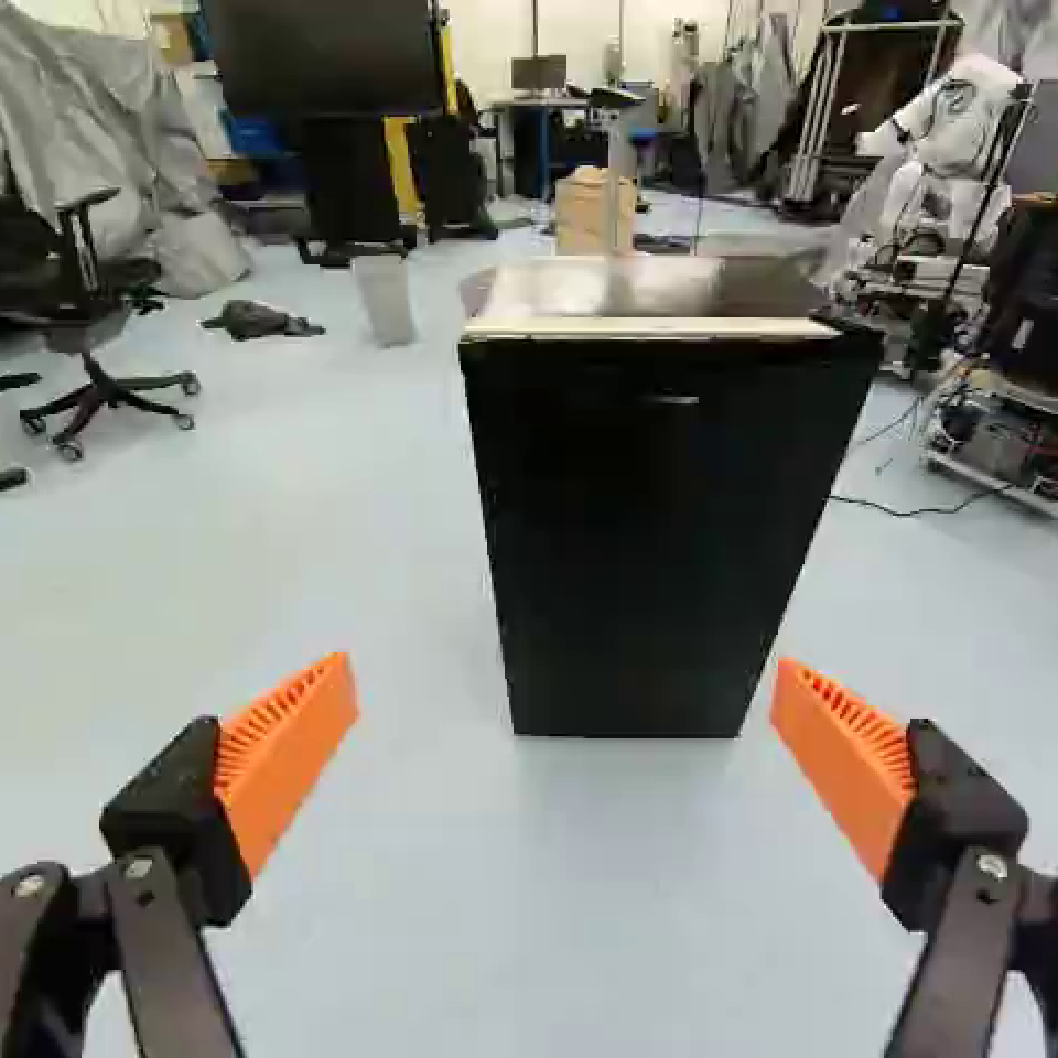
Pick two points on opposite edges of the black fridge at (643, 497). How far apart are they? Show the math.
True size ≈ 44.7 cm
Edges: (481, 497), (827, 497)
Size in the image = 827 - 481 = 346 px
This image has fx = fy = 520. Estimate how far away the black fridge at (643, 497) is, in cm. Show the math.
Distance from the camera = focal length · true size / size in the image = 520 · 44.7 / 346 = 67.2 cm
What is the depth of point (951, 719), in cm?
109.9
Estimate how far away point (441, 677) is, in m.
1.16
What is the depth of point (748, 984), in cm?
75.3
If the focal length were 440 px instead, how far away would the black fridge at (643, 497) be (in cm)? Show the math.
Distance from the camera = focal length · true size / size in the image = 440 · 44.7 / 346 = 56.8 cm
